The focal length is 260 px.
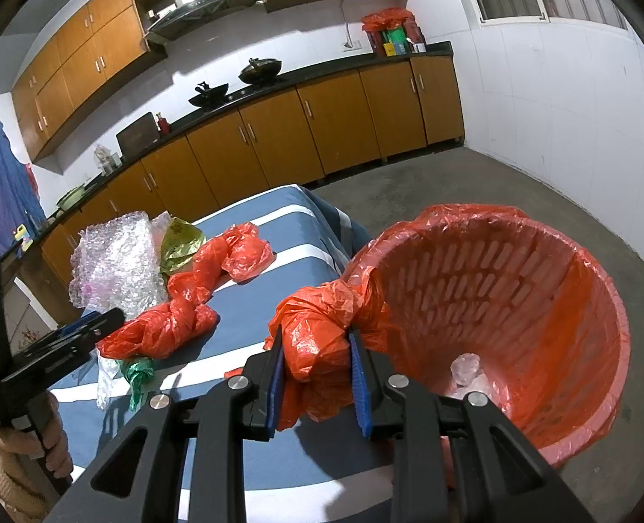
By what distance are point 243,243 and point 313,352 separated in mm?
256

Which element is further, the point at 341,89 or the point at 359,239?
the point at 341,89

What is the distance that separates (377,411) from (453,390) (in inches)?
14.24

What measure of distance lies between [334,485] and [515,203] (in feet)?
4.628

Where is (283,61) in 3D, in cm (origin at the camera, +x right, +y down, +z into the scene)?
(-29.6, -159.7, 164.3)

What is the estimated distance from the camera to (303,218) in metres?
0.397

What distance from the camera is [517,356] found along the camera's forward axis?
296mm

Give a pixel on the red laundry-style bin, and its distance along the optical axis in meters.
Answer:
(533, 296), 0.256 meters

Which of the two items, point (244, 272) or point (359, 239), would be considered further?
point (359, 239)

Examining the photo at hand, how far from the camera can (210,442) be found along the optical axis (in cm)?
4.9

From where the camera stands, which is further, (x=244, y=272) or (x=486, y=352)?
(x=486, y=352)

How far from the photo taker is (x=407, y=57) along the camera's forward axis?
1.299 meters

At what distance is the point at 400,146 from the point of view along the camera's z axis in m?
1.683

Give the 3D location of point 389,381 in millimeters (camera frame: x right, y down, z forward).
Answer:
(22, 38, 76)

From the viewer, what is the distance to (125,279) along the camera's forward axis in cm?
27.6

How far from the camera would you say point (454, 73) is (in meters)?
1.369

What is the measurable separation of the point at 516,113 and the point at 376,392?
1757 millimetres

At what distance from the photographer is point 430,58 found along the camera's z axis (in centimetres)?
129.9
